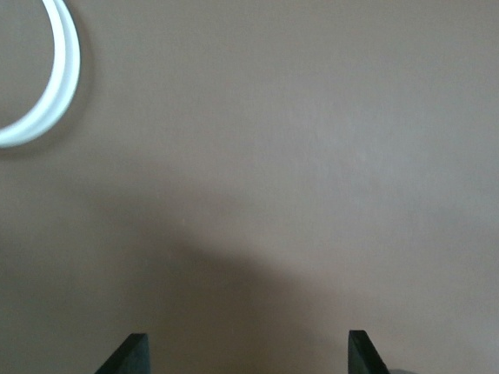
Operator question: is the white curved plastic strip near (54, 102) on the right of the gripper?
Nope.
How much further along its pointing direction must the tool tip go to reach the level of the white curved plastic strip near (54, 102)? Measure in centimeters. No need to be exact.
Roughly 12 cm ahead of the tips.
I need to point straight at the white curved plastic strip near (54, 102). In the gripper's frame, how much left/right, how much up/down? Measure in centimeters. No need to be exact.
Go 17 cm left and 14 cm up.
